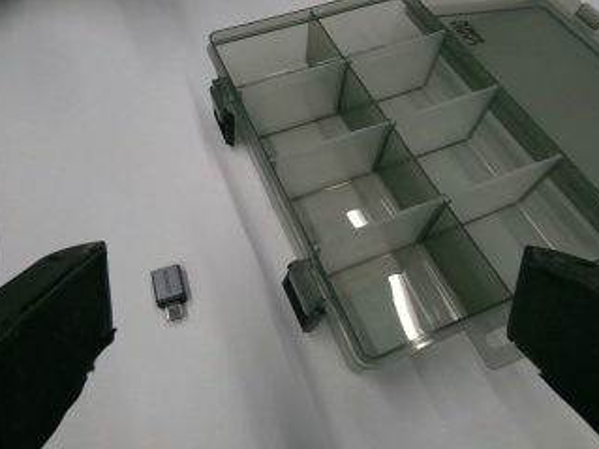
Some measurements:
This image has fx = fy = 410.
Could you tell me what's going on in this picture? Two black gripper fingers frame a white surface with a small dark USB adapter beside an open, clear plastic organizer box with empty compartments.
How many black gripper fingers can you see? Two
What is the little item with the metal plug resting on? A white surface
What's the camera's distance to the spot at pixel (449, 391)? 18.6cm
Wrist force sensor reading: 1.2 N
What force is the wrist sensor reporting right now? The wrist sensor is reporting a force of 1.2 N.
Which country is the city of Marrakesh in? Morocco
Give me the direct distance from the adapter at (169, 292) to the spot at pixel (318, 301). 7.4cm
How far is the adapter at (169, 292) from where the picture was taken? 19.2cm
